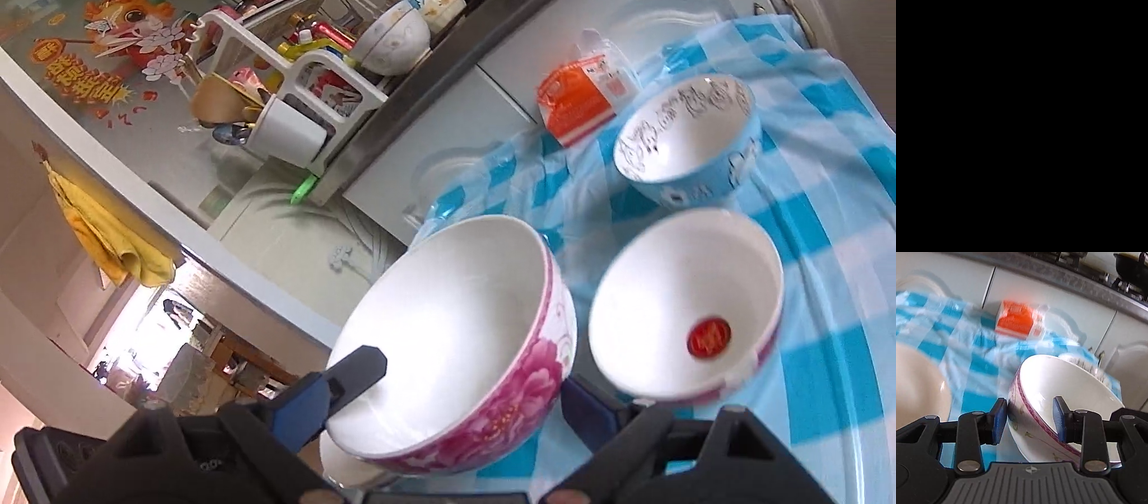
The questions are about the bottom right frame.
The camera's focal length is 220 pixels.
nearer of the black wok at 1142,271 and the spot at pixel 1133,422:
spot at pixel 1133,422
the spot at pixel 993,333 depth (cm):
52.3
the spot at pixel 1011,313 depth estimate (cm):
52.1
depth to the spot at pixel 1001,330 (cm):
52.8
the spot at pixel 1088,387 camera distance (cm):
19.9
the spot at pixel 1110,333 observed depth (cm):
66.3
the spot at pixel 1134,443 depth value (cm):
7.1
